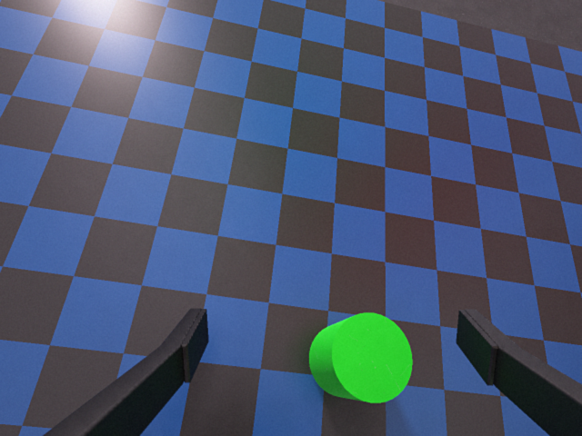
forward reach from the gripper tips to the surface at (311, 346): 1.0 inches
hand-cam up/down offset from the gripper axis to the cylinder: 0.4 inches down
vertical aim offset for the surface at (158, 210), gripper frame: 1.2 inches up
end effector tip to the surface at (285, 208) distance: 2.8 inches
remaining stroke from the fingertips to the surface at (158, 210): 1.9 inches
